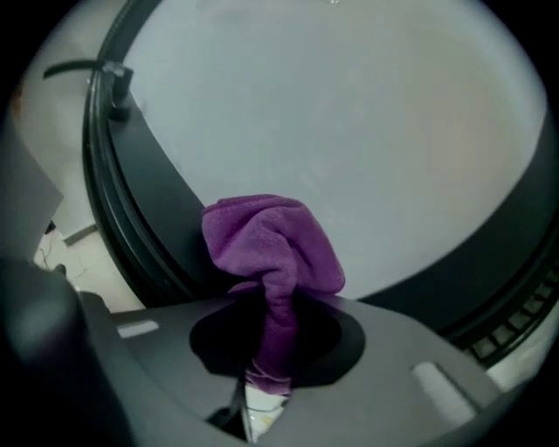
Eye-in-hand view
Q1. Camera-to-pixel (292, 326) range in mm?
A1. about 82 mm

Q2. Estimate how far from the lens pixel (331, 281) is. [mm]
A2. about 94 mm

Q3. Measure pixel (292, 326) to pixel (314, 285), straight line. [mm]
A3. about 35 mm

